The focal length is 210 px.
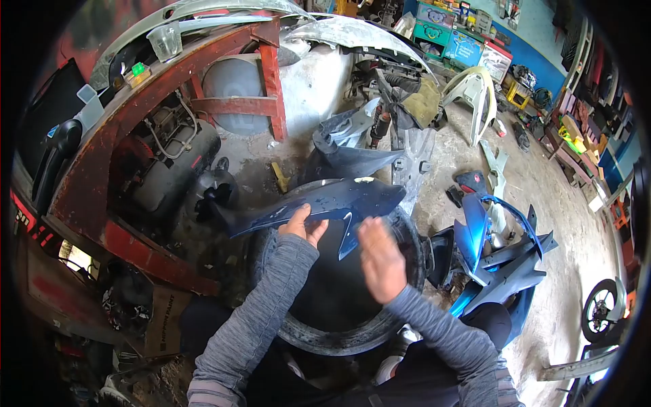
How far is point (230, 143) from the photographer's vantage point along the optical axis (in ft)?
3.273

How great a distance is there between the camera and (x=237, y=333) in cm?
24.0

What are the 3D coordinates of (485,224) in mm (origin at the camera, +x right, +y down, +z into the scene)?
(581, 52, 614)

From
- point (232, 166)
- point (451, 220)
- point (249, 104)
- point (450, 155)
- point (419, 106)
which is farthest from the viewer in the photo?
point (450, 155)

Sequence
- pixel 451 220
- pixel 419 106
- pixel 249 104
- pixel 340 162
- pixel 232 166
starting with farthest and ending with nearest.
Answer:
1. pixel 232 166
2. pixel 451 220
3. pixel 249 104
4. pixel 340 162
5. pixel 419 106

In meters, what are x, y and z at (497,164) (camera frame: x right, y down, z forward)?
(1.103, -0.302, 1.017)

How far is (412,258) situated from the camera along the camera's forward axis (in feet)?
1.786

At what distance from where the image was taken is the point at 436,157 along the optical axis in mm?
1043

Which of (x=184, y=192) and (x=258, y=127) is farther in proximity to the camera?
(x=258, y=127)

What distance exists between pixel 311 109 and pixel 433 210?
0.720m

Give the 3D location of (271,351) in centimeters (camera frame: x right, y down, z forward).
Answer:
(-14.8, 36.2, 43.0)

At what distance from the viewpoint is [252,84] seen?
2.556 feet

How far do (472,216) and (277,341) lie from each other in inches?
31.76

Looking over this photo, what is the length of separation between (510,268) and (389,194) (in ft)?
2.356

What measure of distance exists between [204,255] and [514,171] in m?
1.948

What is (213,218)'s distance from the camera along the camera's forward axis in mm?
799

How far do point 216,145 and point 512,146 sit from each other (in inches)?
83.17

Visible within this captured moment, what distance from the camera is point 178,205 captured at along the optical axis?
71.7cm

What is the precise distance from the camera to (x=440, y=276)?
0.729m

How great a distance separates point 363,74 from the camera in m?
1.129

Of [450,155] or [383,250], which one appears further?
[450,155]

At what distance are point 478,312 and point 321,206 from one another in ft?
1.357
